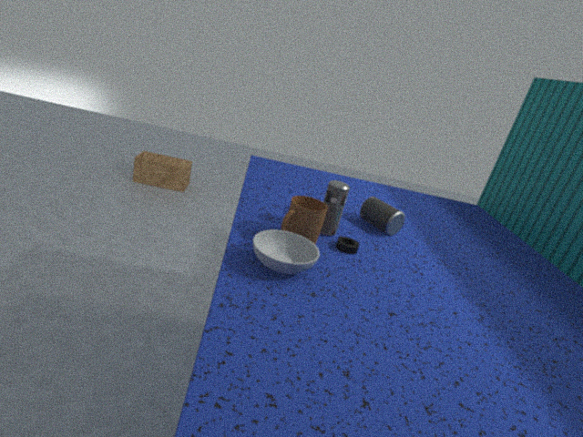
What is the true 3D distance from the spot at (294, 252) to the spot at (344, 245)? 0.141 m
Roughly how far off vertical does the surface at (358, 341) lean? 90 degrees
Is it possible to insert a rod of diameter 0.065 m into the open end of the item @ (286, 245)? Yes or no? Yes
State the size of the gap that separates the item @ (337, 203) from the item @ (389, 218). 0.137 m
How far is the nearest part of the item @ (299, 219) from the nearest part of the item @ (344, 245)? 0.047 m
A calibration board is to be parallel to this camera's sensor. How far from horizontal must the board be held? 67 degrees
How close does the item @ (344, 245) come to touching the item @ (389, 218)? 0.145 m
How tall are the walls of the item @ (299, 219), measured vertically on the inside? 0.090 m
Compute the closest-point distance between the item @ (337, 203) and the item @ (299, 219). 0.030 m
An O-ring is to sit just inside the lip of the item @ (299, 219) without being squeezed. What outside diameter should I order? 0.082 m
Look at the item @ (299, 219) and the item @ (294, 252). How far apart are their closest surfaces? 0.016 m
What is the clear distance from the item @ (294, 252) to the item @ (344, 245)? 0.118 m
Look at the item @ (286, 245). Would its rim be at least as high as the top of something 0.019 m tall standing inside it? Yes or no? Yes
